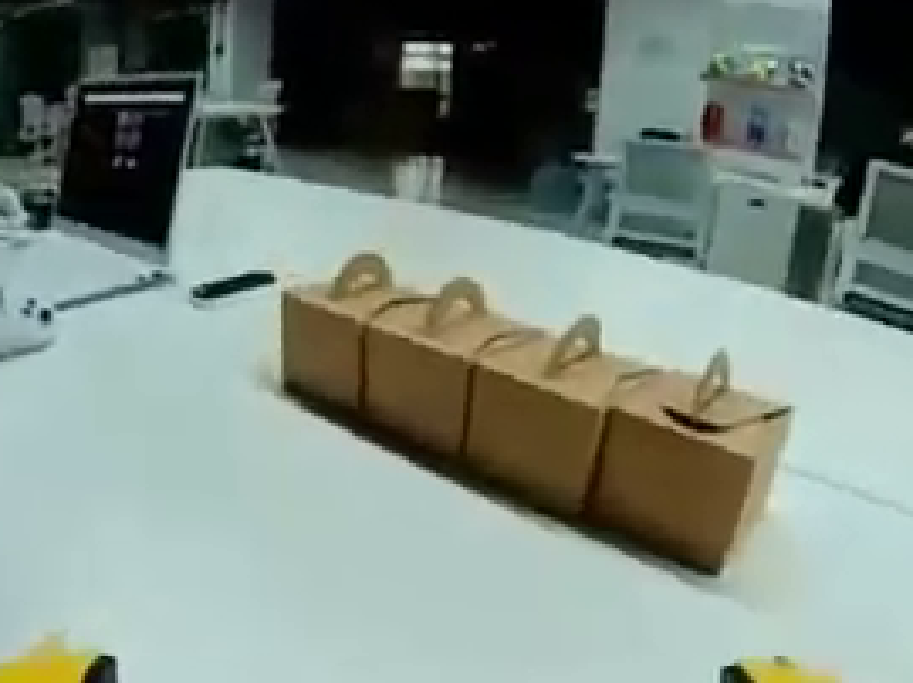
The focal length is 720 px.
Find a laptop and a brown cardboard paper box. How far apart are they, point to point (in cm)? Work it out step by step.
Laptop: at (126, 143), depth ≈ 91.1 cm
Brown cardboard paper box: at (420, 346), depth ≈ 49.6 cm
Difference across the image ≈ 49.1 cm
Depth difference = 91.1 - 49.6 = 41.5 cm
Distance = √(difference across the image² + depth difference²) = √(49.1² + 41.5²) = 64.3 cm
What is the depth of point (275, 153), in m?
5.595
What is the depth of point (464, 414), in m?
0.485
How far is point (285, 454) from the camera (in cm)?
49.9
